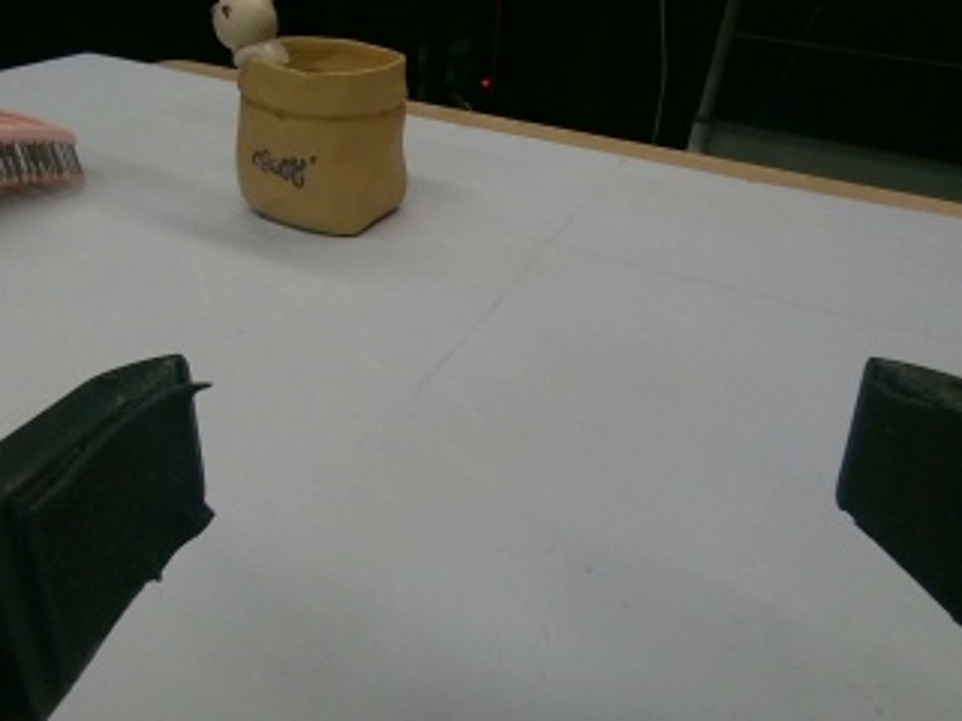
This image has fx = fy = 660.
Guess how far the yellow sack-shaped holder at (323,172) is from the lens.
30.1 cm
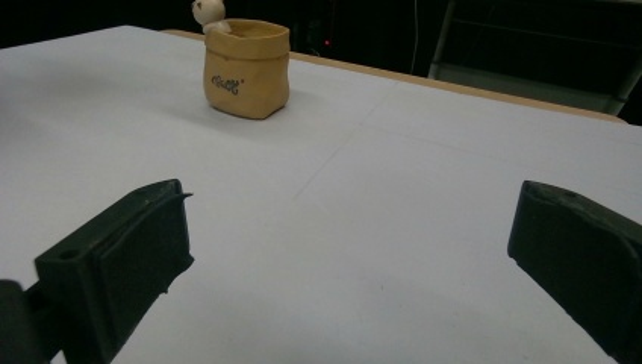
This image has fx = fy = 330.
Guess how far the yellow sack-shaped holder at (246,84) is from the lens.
29.9 cm
